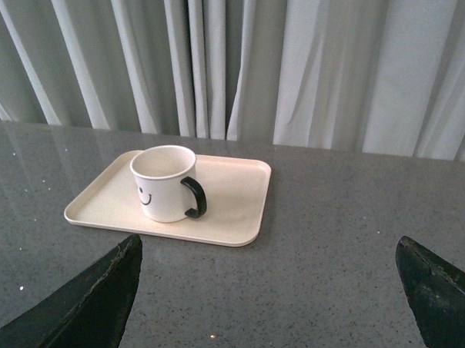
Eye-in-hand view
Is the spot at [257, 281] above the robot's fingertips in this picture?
no

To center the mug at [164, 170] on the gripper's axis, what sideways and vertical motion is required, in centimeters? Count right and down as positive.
[-13.9, 17.2]

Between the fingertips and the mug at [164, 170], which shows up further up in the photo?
the mug at [164, 170]

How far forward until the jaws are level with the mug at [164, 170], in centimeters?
35.9

